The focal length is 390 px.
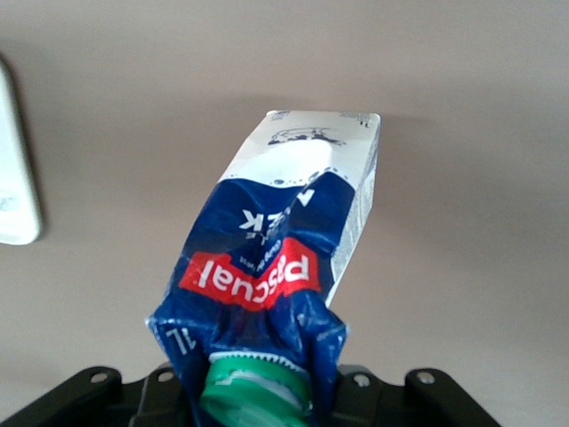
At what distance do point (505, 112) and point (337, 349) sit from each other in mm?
292

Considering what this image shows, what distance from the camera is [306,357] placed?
0.110 m

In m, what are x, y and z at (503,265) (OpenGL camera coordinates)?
(0.219, -0.052, -0.381)

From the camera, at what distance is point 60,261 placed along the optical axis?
1.532ft

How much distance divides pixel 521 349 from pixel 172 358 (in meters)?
0.450

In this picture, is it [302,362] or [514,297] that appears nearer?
[302,362]

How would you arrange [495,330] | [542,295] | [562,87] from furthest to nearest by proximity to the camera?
1. [495,330]
2. [542,295]
3. [562,87]

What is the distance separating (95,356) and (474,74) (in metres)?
0.570

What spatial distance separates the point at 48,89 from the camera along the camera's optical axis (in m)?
0.364

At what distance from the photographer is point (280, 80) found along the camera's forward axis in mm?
328

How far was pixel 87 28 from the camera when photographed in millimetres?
331

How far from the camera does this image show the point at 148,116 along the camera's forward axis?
14.26 inches

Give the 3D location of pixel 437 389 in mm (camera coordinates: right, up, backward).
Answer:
(40, -46, -100)

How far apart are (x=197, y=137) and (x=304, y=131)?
17.9 cm

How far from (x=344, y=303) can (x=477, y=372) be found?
0.186m

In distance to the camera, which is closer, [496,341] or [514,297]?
[514,297]

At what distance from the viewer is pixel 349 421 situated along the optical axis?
100mm

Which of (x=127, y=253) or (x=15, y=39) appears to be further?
(x=127, y=253)

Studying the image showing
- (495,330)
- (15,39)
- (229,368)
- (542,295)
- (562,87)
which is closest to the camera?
(229,368)

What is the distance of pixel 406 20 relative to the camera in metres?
0.292

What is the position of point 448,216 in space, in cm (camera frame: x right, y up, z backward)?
(15.6, -0.2, -36.5)

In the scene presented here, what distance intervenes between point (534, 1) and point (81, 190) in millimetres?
442

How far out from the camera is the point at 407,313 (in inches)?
16.84
